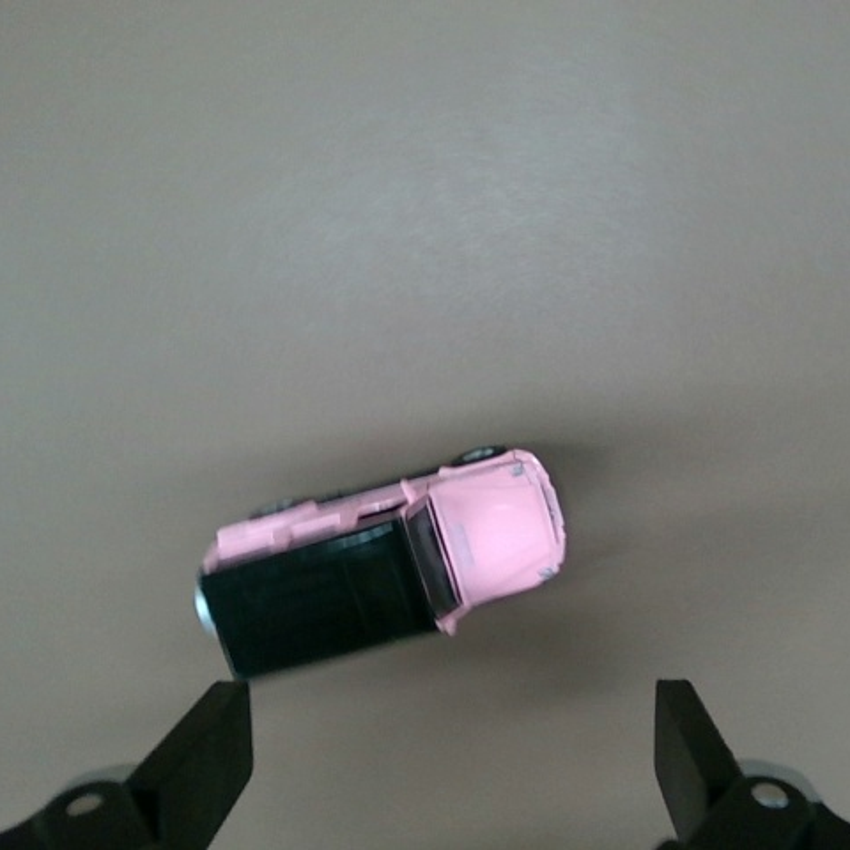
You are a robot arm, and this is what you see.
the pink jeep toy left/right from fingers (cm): 4.5 to the left
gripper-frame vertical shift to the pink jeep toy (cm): 1.0 up
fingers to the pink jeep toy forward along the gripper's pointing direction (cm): 6.1
